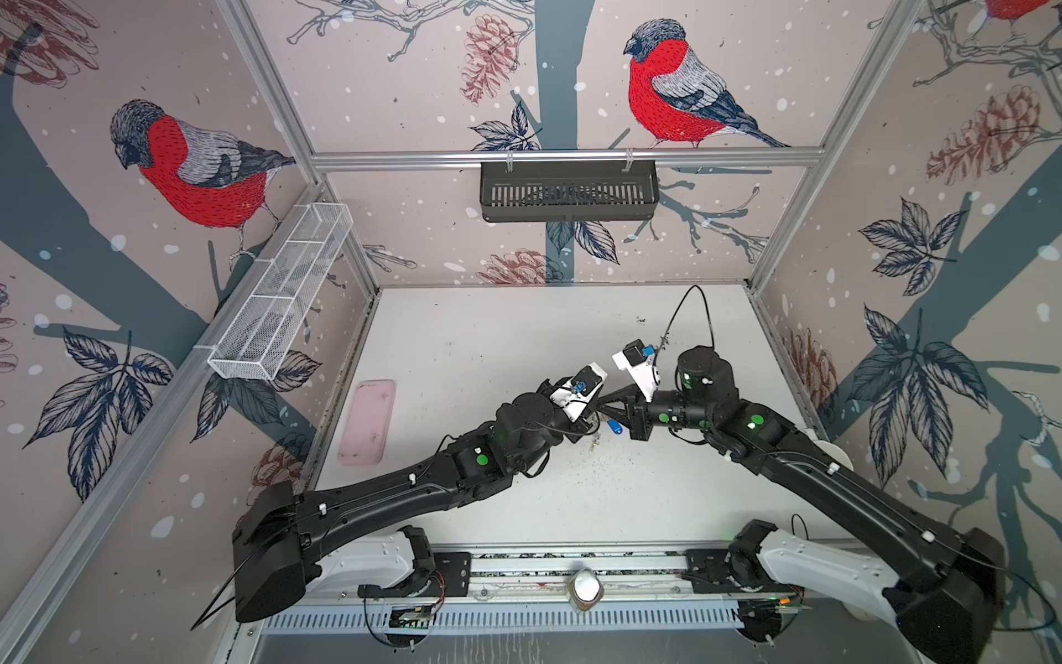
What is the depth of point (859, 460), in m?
0.86
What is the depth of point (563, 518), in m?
0.83
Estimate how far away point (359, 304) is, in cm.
126.9
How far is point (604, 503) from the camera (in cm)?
83.5
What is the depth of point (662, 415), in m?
0.62
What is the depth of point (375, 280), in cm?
128.6
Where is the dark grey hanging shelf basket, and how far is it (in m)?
(510, 192), 0.973 m
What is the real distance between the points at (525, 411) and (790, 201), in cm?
96.3
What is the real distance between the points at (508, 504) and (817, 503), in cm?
55.5
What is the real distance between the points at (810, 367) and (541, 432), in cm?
85.1
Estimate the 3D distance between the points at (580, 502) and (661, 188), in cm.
78.9
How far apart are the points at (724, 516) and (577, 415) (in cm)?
45.4
